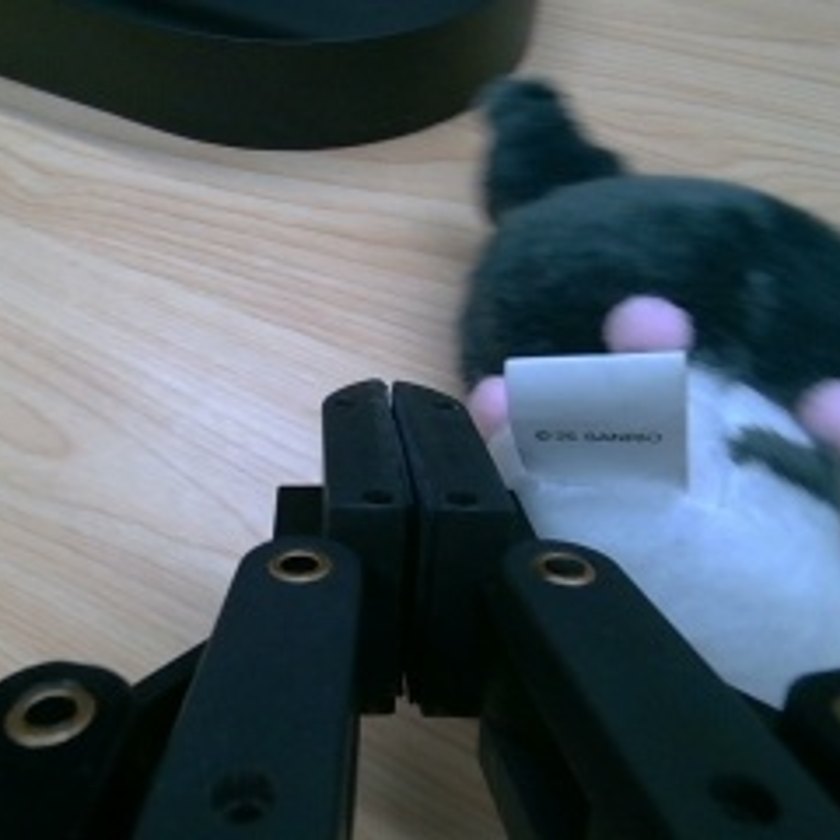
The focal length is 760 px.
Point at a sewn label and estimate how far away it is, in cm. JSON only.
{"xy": [596, 404], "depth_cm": 8.9}
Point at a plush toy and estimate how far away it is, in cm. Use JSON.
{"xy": [638, 264], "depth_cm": 12.4}
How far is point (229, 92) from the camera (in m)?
0.190
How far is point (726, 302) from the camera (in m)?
0.119
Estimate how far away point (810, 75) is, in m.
0.224
